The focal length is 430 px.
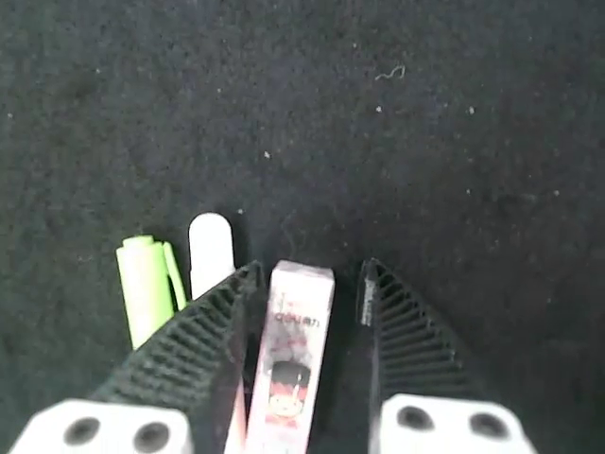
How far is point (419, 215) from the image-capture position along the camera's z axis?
0.418ft

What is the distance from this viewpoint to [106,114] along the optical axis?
0.437ft

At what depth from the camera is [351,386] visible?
0.452ft

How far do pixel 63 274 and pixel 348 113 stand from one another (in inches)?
4.09

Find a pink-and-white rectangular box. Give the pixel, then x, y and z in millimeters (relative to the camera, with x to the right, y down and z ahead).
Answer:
(292, 359), at (-6, 38, 121)

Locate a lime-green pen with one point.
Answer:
(147, 288)

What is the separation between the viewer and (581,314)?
0.130 meters

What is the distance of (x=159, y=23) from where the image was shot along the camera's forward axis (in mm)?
130

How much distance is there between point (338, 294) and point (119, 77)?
0.314ft

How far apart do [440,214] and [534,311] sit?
42mm

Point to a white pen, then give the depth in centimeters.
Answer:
[211,249], 12.6 centimeters

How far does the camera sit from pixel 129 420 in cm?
7.6

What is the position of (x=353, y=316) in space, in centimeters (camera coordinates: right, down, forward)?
(1.2, 2.8, 13.5)

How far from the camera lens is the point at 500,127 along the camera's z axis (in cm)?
12.5

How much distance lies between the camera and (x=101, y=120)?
13.3 centimetres

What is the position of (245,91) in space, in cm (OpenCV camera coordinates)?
(-2.1, -4.1, 12.9)

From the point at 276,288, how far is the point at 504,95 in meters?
0.086
